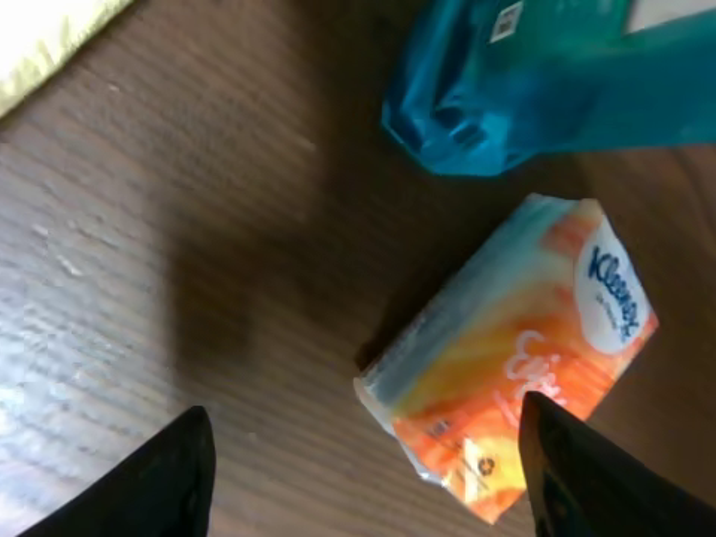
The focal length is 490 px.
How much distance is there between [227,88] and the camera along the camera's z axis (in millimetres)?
112

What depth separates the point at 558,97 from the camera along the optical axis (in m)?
0.074

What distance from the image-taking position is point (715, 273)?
7.15 inches

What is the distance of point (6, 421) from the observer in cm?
10.8

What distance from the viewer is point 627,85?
0.210 feet

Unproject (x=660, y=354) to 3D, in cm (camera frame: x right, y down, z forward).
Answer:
(11.1, 3.2, 17.8)

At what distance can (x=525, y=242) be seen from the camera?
0.123 meters

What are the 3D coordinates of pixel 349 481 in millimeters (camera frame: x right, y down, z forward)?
(-2, 62, 142)

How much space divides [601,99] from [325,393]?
0.322 ft

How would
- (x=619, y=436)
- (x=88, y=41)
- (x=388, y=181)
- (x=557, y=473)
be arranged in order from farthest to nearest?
1. (x=619, y=436)
2. (x=388, y=181)
3. (x=88, y=41)
4. (x=557, y=473)

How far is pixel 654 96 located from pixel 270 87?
0.270 ft

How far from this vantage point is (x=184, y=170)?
0.112 m

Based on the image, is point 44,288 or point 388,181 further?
point 388,181

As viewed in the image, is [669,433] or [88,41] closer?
[88,41]

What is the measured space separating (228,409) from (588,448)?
8.7 cm

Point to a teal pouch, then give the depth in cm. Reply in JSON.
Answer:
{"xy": [598, 75], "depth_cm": 6.6}

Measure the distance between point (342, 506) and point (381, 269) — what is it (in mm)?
71

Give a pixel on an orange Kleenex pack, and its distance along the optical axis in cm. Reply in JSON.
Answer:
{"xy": [521, 373], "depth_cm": 11.9}

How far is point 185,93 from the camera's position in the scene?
0.109m
